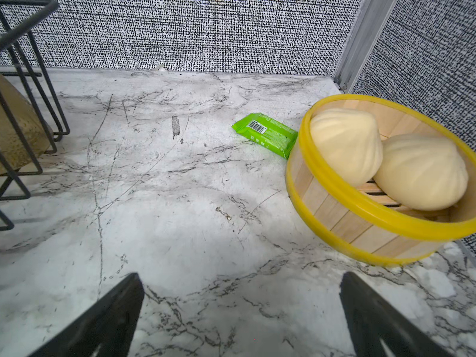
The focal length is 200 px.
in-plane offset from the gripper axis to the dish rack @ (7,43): left 15.1 centimeters, up 10.0 centimeters
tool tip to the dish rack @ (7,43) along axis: 8.5 centimeters
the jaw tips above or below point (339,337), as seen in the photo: above
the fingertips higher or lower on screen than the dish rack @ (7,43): lower
